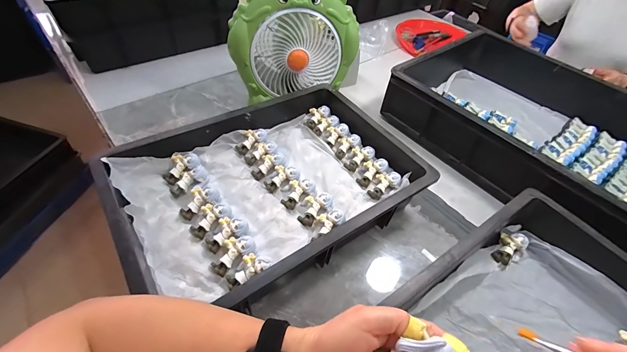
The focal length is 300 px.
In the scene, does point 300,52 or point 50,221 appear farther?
point 50,221

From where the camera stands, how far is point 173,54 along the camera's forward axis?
936mm

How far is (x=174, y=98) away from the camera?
29.11 inches

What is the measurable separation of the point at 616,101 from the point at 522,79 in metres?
0.20

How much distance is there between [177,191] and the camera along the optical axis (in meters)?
0.49

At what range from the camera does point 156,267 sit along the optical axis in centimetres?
40.6

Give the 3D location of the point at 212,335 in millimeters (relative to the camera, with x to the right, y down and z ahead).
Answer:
(-83, 132, 248)

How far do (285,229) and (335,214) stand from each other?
3.13 inches

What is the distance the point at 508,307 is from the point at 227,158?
0.50m

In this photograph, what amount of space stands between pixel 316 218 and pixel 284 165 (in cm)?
12.2

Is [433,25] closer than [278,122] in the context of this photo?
No

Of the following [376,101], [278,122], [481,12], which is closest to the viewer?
[278,122]

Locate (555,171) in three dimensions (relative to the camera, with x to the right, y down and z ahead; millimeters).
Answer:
(393, -7, 487)

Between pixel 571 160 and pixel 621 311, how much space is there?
32.4 centimetres

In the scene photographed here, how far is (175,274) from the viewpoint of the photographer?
0.41 m

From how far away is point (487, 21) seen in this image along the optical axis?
7.056 feet

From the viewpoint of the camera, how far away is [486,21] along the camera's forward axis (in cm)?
215.7

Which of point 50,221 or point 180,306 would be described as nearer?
point 180,306

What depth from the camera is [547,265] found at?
1.580 ft

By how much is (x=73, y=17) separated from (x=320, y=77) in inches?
25.08

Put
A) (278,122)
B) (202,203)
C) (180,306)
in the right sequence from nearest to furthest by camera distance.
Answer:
(180,306) → (202,203) → (278,122)

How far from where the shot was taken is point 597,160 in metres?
0.64

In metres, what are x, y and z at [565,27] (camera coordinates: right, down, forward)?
(0.871, -0.513, 1.040)
